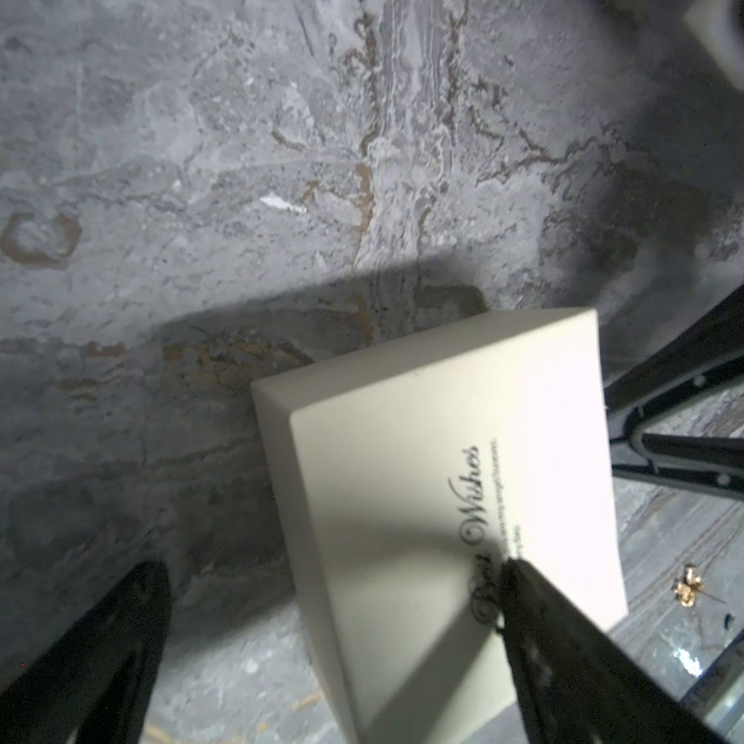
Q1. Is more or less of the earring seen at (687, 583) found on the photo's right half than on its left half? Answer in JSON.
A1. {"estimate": "more"}

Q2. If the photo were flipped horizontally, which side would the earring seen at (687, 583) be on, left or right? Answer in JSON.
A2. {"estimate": "left"}

